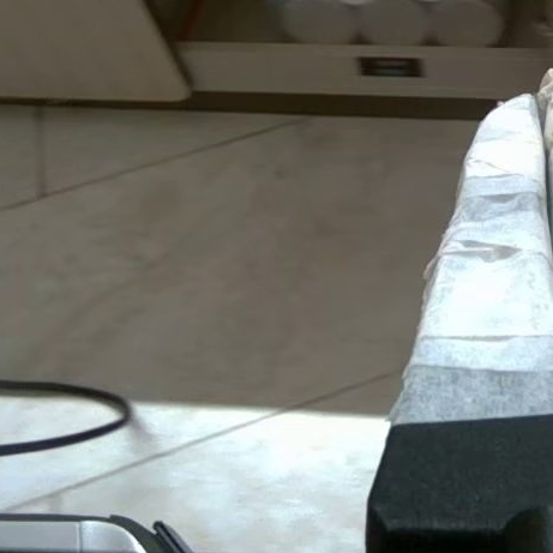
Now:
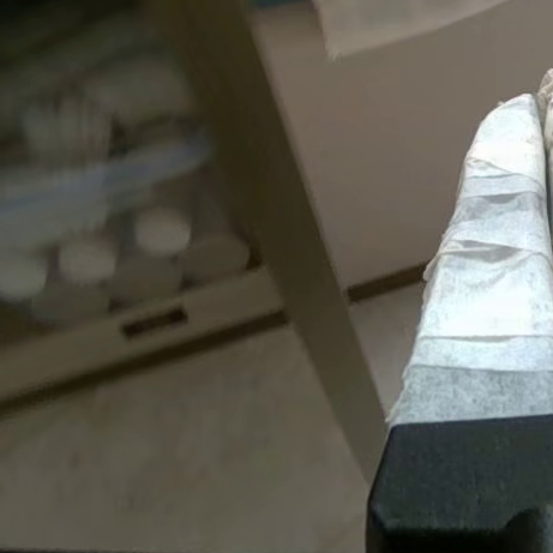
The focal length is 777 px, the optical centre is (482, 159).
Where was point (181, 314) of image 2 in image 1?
[415, 68]
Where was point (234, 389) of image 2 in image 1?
[441, 162]
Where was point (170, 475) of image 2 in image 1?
[361, 217]
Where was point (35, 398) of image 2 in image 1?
[261, 107]
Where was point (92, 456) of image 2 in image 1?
[297, 174]
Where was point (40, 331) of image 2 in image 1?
[285, 40]
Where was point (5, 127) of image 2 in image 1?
out of view
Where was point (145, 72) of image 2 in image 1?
out of view
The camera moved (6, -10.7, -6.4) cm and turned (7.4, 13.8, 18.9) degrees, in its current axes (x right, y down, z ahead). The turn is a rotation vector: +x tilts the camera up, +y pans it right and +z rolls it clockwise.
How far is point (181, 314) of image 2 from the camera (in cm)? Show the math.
Match in image 1: (415, 68)
Lens distortion: small
Corrected for the turn = (415, 68) rotated by (-7.4, -13.8, -18.9) degrees = (212, 225)
Shift in y = 225 - 314 = -89 px
Pixels from centre = 225 - 159 = 66 px
Depth = (focal length × move down - pixels from centre × move ahead) / shift = (777 × (-10.7) - 66 × (-6.4)) / (-89) = (-8313.9 - (-422.4)) / (-89) = -7891.5 / (-89) = 88.7 cm
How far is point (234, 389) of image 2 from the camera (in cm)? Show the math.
Match in image 1: (441, 162)
Lens distortion: small
Corrected for the turn = (441, 162) rotated by (-7.4, -13.8, -18.9) degrees = (269, 310)
Shift in y = 310 - 389 = -79 px
Pixels from centre = 310 - 159 = 151 px
Depth = (focal length × move down - pixels from centre × move ahead) / shift = (777 × (-10.7) - 151 × (-6.4)) / (-79) = (-8313.9 - (-966.4)) / (-79) = -7347.5 / (-79) = 93.0 cm
